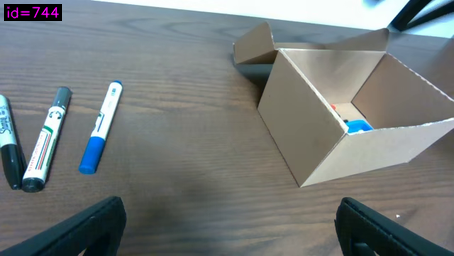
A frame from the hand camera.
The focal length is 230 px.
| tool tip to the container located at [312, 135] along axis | 14 centimetres |
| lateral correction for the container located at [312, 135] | right: 9 centimetres |
